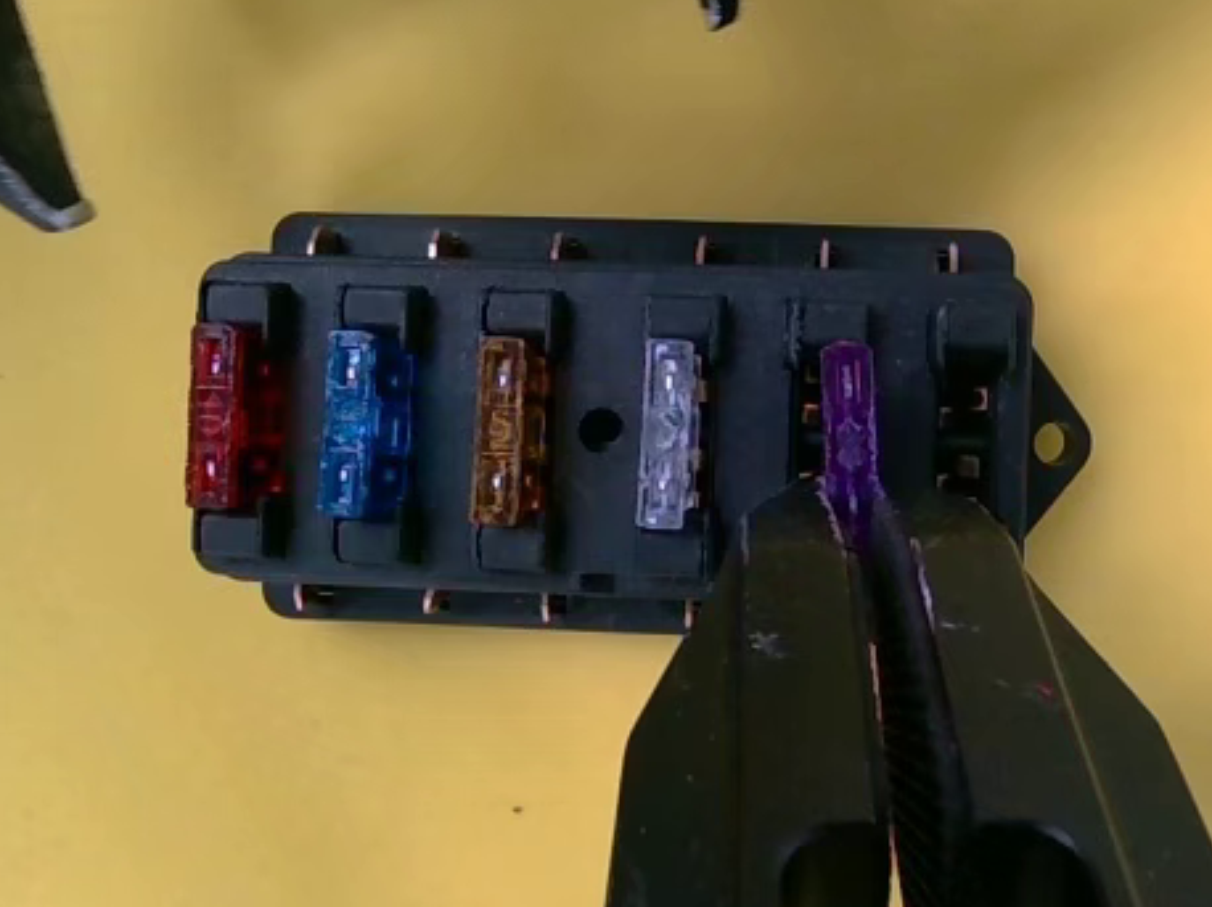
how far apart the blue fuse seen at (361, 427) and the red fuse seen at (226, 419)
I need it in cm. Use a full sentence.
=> In the real scene, the blue fuse seen at (361, 427) and the red fuse seen at (226, 419) are separated by 1.6 centimetres, point to point.
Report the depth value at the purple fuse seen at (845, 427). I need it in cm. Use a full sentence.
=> The camera is separated from the purple fuse seen at (845, 427) by 10.6 centimetres.
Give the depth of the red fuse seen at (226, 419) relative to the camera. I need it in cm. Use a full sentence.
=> In this image, the depth of the red fuse seen at (226, 419) is roughly 11.8 centimetres.
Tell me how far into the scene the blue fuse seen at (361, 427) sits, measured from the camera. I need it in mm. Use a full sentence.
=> The blue fuse seen at (361, 427) sits 118 millimetres from the camera.
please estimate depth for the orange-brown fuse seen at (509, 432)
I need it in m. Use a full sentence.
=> From the lens, the orange-brown fuse seen at (509, 432) is about 0.118 metres away.
